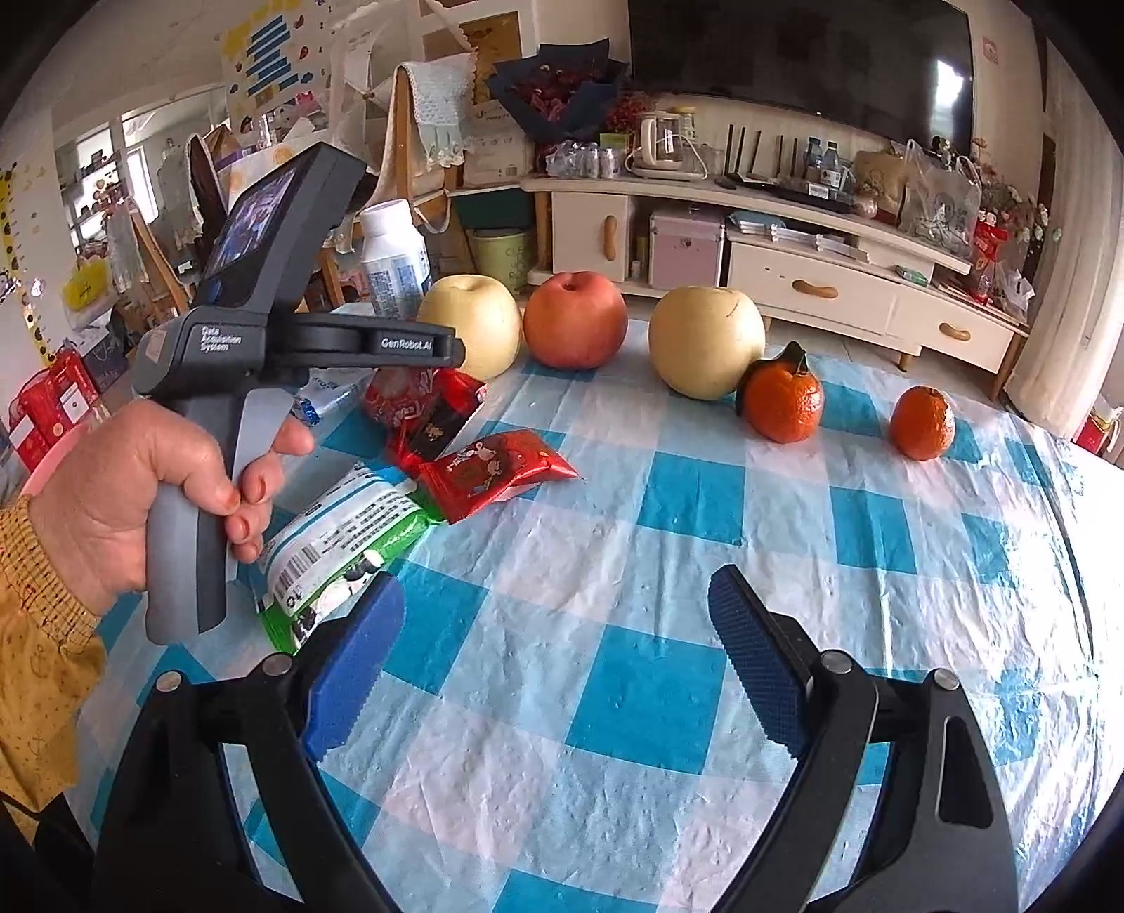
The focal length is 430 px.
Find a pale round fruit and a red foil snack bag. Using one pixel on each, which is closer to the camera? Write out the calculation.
Pale round fruit: pixel (704, 334), depth ~ 24.4 cm
Red foil snack bag: pixel (497, 467), depth ~ 21.5 cm
Compare the depths: 21.5 < 24.4
Closer to the camera: red foil snack bag
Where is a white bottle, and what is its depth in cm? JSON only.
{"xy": [395, 264], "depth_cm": 28.3}
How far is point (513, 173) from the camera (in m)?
1.223
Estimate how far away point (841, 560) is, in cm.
18.3
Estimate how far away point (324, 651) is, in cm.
7.3
